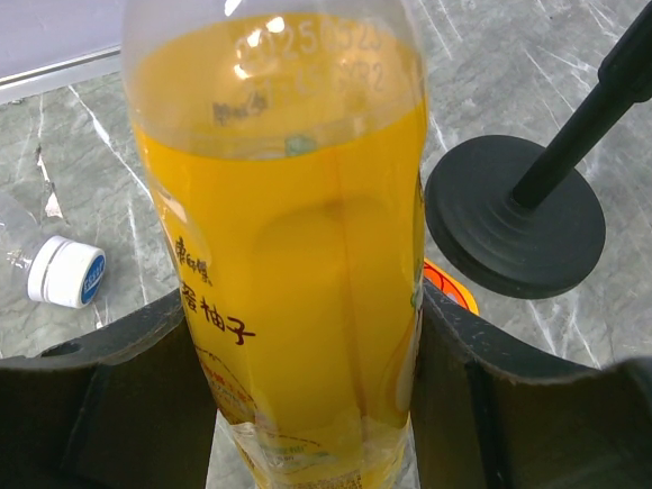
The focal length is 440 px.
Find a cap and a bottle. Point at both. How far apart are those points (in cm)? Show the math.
Cap: at (66, 269), depth ≈ 19.6 cm
Bottle: at (274, 87), depth ≈ 6.2 cm
Difference in the image plane ≈ 11.9 cm
Depth difference = 19.6 - 6.2 = 13.4 cm
Total distance = sqrt(difference in the image plane^2 + depth difference^2) = sqrt(11.9^2 + 13.4^2) = 17.9 cm
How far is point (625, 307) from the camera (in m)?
0.250
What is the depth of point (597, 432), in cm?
4.2
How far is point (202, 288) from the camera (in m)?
0.076
